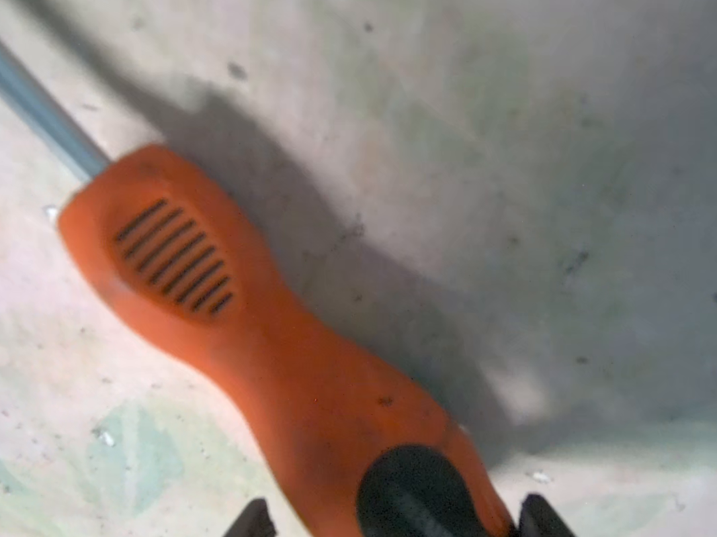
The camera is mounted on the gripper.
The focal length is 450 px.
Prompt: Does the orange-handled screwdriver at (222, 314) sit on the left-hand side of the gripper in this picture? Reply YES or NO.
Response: YES

